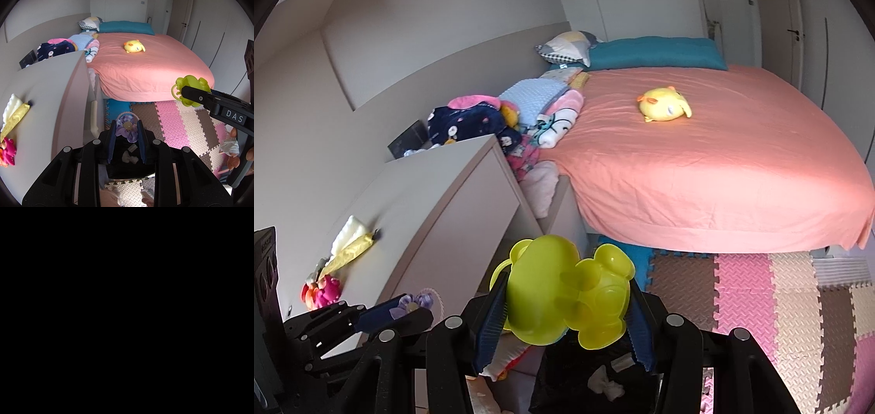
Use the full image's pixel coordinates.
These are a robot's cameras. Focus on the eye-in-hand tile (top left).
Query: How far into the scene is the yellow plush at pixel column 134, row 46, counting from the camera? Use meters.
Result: Approximately 0.863m
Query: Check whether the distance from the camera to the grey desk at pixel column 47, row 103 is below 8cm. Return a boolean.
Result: False
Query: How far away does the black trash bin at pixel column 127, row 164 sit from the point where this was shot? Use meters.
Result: Approximately 0.678m
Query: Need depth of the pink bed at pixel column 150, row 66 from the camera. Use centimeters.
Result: Approximately 78.8cm
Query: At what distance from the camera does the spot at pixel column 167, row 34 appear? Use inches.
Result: Approximately 99.7in
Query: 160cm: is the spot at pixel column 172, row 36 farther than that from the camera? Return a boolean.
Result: True
